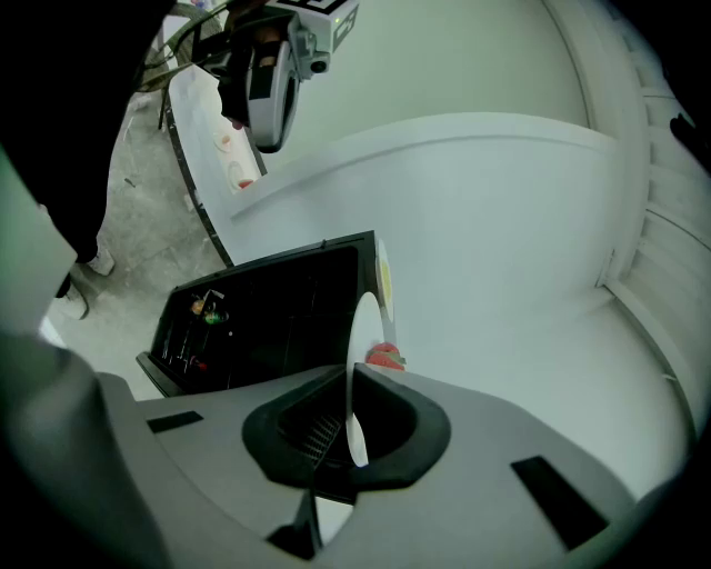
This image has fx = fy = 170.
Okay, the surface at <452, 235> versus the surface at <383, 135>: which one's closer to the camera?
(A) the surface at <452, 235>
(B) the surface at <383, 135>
(B) the surface at <383, 135>
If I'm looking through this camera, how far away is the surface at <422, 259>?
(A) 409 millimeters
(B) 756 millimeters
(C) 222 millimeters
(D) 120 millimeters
(B) 756 millimeters
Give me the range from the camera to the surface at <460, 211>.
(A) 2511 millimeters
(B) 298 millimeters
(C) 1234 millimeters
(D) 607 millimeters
(D) 607 millimeters
